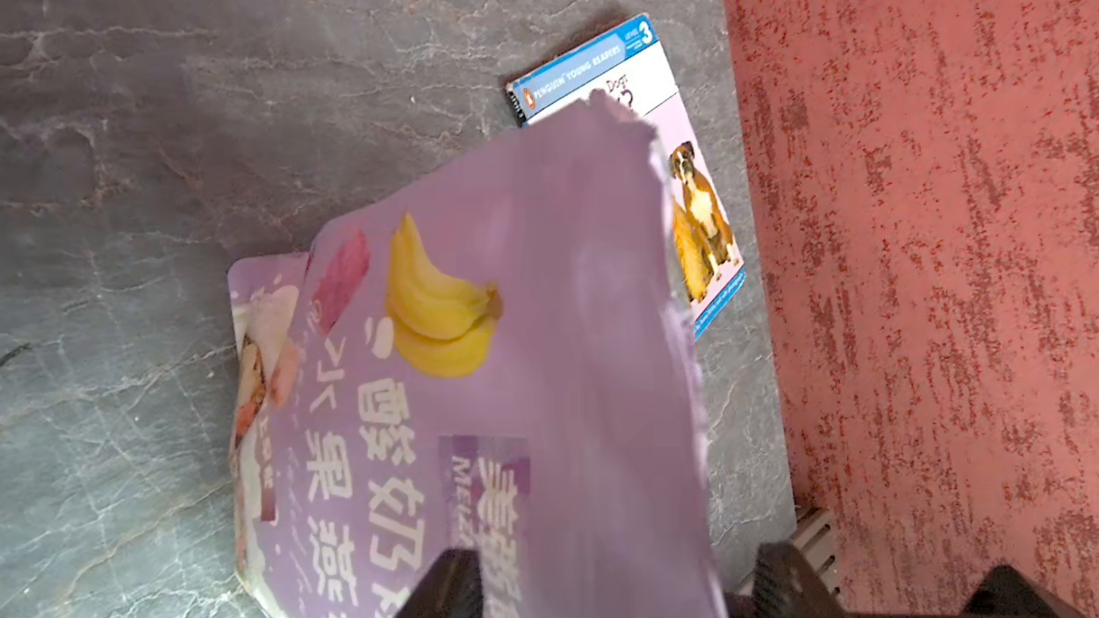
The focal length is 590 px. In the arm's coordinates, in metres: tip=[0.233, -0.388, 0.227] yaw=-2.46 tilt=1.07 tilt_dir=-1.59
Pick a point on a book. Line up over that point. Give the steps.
Book: pixel (621, 65)
Where the gripper would land: (534, 555)
Gap right in the image: about 0.219 m
Gap up in the image: about 0.256 m
Image right, in the arm's axes = (cos(yaw), sin(yaw)) = (cos(-2.46), sin(-2.46)) = (-0.777, -0.630)
Image up, in the arm's axes = (-sin(yaw), cos(yaw)) = (0.630, -0.777)
Move = gap right * image right + gap up * image up = 0.219 * (-0.777, -0.630) + 0.256 * (0.630, -0.777) = (-0.009, -0.337) m
Target = tip + move = (0.233, -0.388) + (-0.009, -0.337) = (0.224, -0.725) m
Distance to move = sqrt((-0.009)^2 + (-0.337)^2) = 0.337 m
Lined up before moving (within 0.02 m)? 0.337 >= 0.02, so no
